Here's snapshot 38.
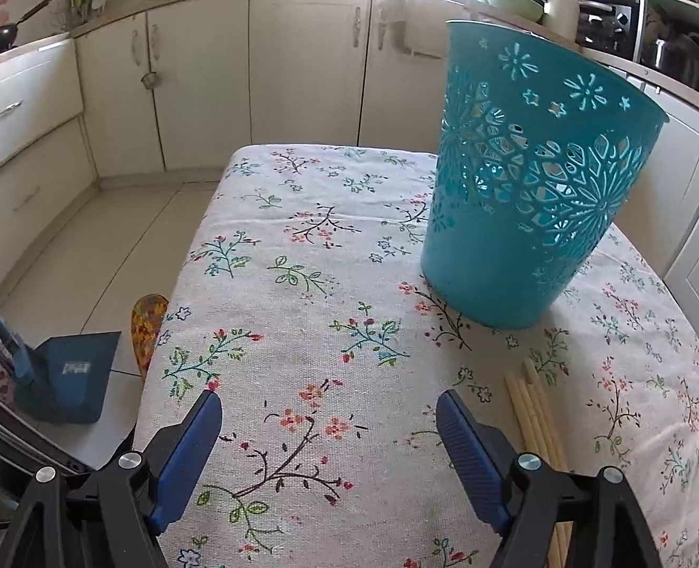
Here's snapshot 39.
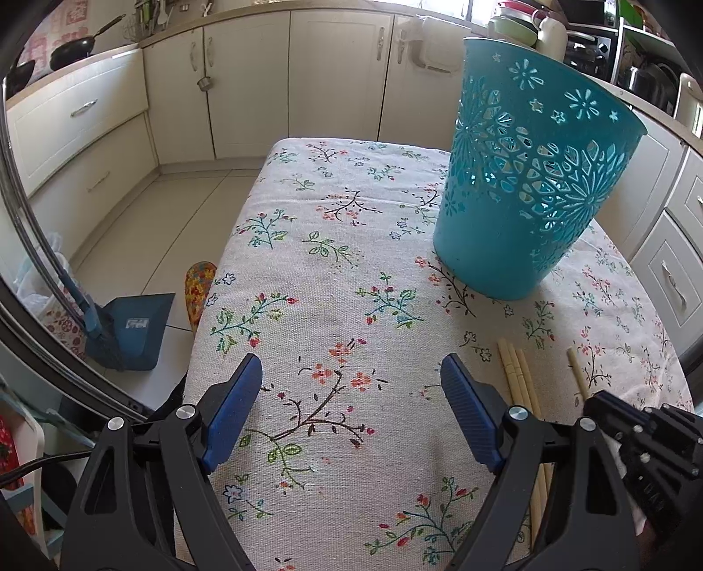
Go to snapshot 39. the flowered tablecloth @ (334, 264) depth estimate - 18.0 cm
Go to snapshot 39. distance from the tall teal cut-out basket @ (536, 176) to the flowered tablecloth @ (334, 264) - 13.5 cm
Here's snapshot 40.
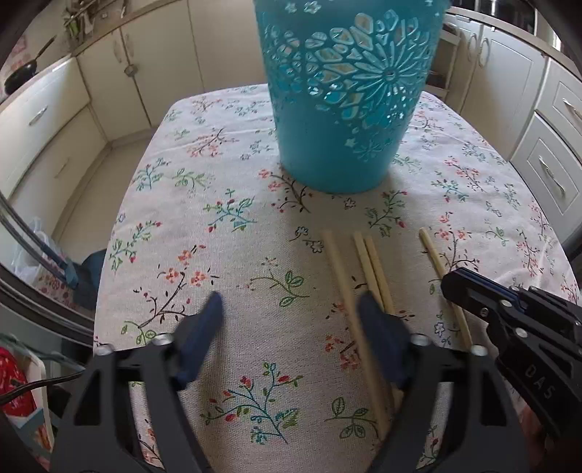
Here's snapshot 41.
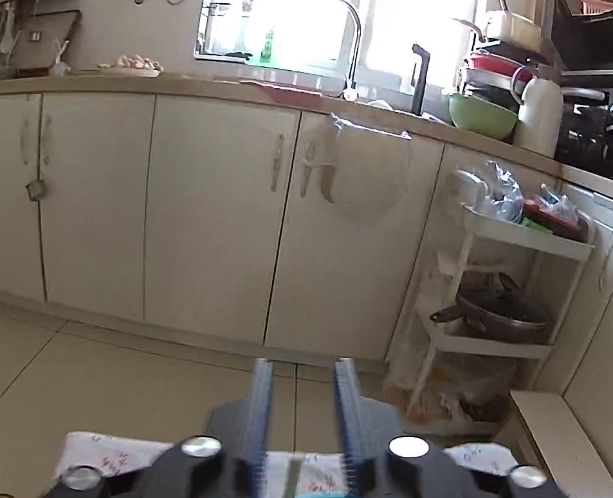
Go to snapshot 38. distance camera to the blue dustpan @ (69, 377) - 48.1 cm
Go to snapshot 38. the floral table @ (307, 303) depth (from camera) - 18.1 cm
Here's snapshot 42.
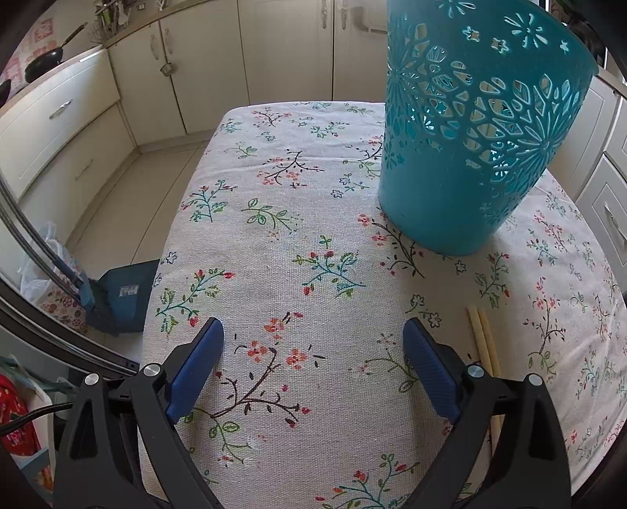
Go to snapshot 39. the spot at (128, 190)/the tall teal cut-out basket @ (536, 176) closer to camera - the tall teal cut-out basket @ (536, 176)
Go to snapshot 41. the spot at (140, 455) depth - 31.5 cm
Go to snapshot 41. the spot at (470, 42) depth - 130.0 cm
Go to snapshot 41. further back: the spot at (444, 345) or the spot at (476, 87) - the spot at (476, 87)
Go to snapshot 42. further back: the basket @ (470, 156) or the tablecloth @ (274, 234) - the tablecloth
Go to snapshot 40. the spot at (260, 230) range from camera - 15.0 cm
